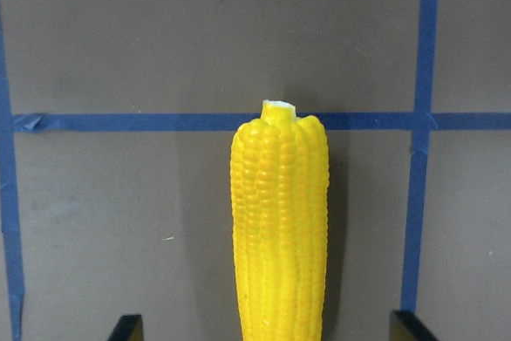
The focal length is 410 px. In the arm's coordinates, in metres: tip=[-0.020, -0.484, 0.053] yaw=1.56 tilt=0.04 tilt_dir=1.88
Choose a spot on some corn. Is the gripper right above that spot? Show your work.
Corn: pixel (279, 161)
Going straight down, the gripper lands at: (255, 284)
Offset right in the image ≈ 0.012 m
Offset up in the image ≈ 0.061 m
Image right, in the arm's axes = (cos(yaw), sin(yaw)) = (cos(1.56), sin(1.56)) = (0.011, 1.000)
Image up, in the arm's axes = (-sin(yaw), cos(yaw)) = (-1.000, 0.011)
Move = offset right * image right + offset up * image up = 0.012 * (0.011, 1.000) + 0.061 * (-1.000, 0.011) = (-0.061, 0.013) m
Target = tip + move = (-0.020, -0.484) + (-0.061, 0.013) = (-0.081, -0.471) m
Distance to move = sqrt((-0.061)^2 + 0.013^2) = 0.062 m
Lined up (within 0.02 m)? 0.062 >= 0.02, so no
